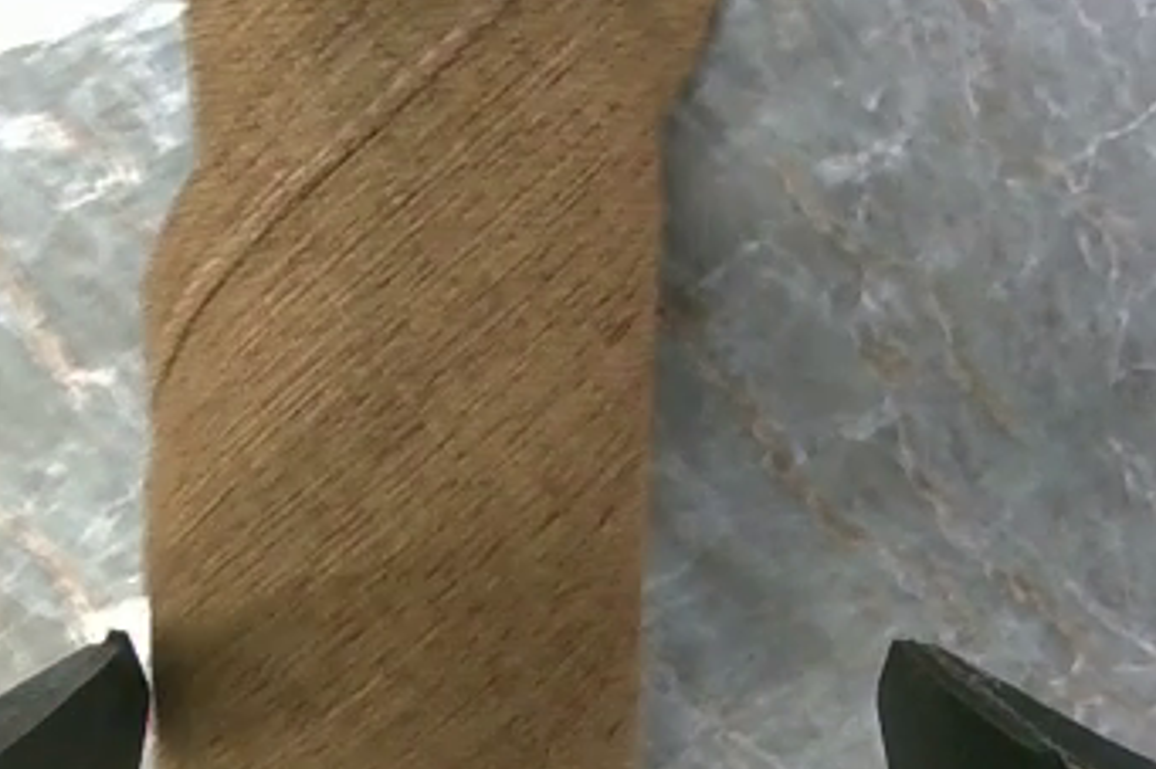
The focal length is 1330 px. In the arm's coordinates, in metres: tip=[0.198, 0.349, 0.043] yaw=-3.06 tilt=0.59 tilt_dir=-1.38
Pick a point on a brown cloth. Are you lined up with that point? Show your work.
Brown cloth: at (401, 279)
Spot straight below the gripper: (510, 671)
Offset right in the image ≈ -0.011 m
Offset up in the image ≈ 0.044 m
Image right, in the arm's axes = (cos(yaw), sin(yaw)) = (cos(-3.06), sin(-3.06)) = (-0.997, -0.082)
Image up, in the arm's axes = (-sin(yaw), cos(yaw)) = (0.082, -0.997)
Move = offset right × image right + offset up × image up = -0.011 × (-0.997, -0.082) + 0.044 × (0.082, -0.997) = (0.015, -0.043) m
New position = tip + move = (0.198, 0.349) + (0.015, -0.043) = (0.213, 0.306) m
Length of the move = √(0.015² + (-0.043)²) = 0.046 m
Lined up (within 0.02 m)? 0.046 ≥ 0.02, so no
